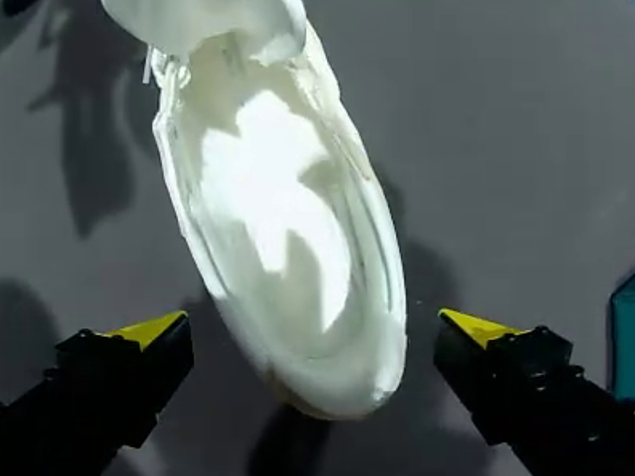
Input: Estimate depth: the spot at (97, 329). Report lengths in metres. Number only.
Output: 0.206
Input: What depth does the camera see the spot at (520, 292) at, in metres? Number only.
Output: 0.226
Input: Say the depth of the spot at (130, 273). Report lengths in metres. Number only.
Output: 0.210
